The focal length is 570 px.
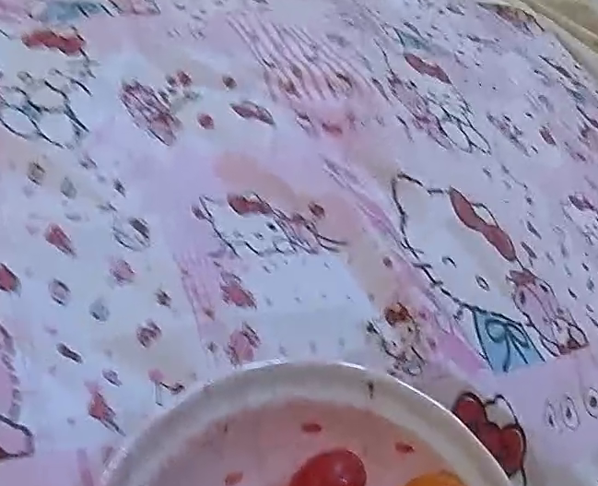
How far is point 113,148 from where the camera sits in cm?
29.3

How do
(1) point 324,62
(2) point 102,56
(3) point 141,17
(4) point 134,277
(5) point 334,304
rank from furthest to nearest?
(1) point 324,62
(3) point 141,17
(2) point 102,56
(5) point 334,304
(4) point 134,277

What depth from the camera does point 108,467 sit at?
162 millimetres

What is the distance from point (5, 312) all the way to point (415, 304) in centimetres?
18.8

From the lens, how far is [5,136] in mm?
264

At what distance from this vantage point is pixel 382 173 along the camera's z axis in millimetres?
362

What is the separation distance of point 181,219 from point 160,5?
0.250 m

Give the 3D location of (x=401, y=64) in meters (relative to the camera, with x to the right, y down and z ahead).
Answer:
(0.099, -0.162, 0.496)

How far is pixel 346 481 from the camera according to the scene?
0.202m

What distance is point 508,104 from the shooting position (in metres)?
0.554

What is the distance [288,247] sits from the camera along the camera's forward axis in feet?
0.942

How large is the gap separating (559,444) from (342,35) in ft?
1.197

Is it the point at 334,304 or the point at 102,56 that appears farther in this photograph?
the point at 102,56

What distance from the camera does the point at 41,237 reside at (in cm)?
22.7

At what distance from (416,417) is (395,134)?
222mm

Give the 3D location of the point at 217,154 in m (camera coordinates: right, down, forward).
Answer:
(-0.044, -0.051, 0.322)

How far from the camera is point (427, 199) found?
359mm

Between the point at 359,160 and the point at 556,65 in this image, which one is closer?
the point at 359,160

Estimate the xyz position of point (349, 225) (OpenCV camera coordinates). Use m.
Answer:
(0.028, -0.010, 0.314)

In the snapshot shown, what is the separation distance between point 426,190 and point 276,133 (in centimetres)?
10.1

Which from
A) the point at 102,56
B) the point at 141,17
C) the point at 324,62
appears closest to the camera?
the point at 102,56

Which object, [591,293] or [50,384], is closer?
[50,384]

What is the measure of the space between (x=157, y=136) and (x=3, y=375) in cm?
17.7
